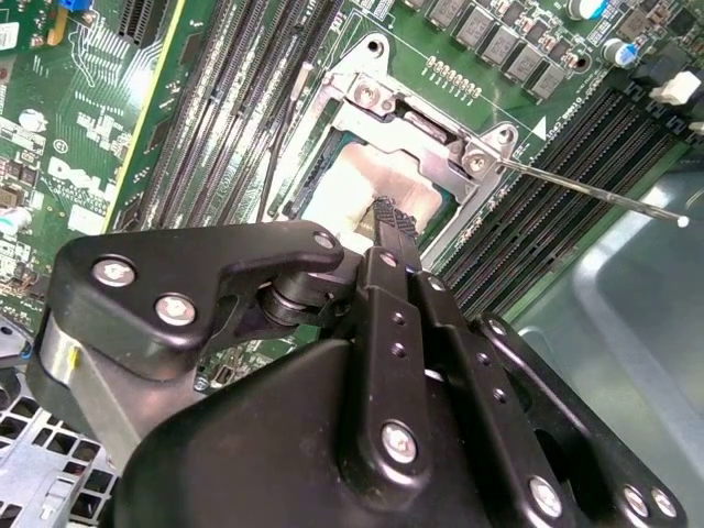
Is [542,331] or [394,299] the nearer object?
[394,299]

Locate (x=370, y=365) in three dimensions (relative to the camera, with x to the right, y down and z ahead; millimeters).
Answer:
(3, 18, 76)

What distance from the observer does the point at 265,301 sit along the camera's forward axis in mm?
111

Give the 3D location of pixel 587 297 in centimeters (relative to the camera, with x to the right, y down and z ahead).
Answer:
(9.7, 1.5, 17.7)

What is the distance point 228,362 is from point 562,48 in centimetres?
18.8

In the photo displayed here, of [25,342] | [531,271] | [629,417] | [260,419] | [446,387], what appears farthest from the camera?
[25,342]

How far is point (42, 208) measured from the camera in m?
0.174

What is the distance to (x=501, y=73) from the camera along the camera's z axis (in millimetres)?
146

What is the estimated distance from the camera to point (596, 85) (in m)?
0.148

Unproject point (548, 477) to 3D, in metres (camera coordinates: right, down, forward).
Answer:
(0.032, 0.034, 0.069)

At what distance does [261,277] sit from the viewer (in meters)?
0.098

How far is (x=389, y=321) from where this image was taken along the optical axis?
0.092m

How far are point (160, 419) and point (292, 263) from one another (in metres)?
0.047

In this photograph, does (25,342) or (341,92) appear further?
(25,342)

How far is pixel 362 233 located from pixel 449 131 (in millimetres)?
49

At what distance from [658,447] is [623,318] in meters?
0.048

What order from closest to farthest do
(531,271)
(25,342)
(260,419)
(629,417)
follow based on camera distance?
(260,419)
(629,417)
(531,271)
(25,342)

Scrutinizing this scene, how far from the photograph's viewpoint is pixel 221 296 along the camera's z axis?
0.290 feet

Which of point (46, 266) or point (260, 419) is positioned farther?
point (46, 266)

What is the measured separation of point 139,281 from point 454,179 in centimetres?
11.9

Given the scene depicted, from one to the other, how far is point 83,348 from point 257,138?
106 millimetres

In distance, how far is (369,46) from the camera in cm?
14.2

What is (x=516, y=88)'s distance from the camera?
0.488ft
